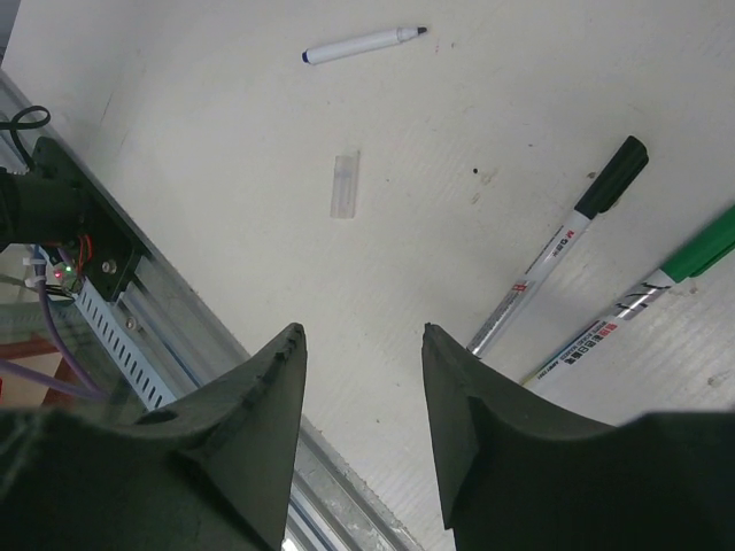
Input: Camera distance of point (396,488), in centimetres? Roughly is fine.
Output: 28 cm
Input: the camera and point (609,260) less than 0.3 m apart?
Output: Yes
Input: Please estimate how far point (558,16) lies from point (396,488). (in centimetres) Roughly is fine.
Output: 29 cm
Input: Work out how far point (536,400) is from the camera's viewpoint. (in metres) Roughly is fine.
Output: 0.08 m
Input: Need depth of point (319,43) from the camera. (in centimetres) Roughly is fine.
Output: 30 cm
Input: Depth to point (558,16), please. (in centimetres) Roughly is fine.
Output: 23 cm
